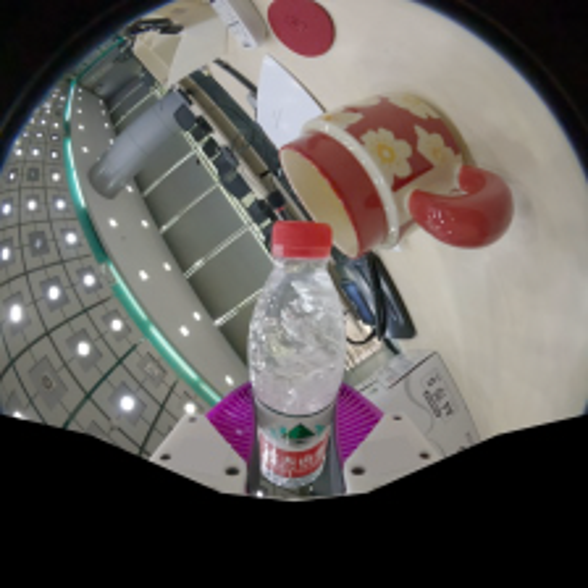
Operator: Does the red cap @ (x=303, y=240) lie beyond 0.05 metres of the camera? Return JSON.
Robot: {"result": true}
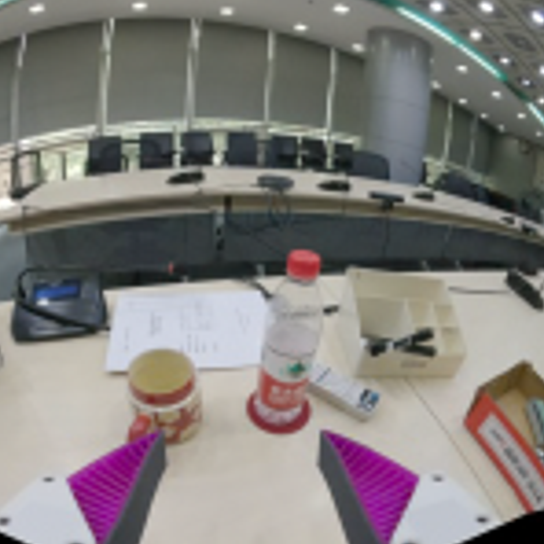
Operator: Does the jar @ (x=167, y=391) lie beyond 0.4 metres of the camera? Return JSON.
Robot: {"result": false}
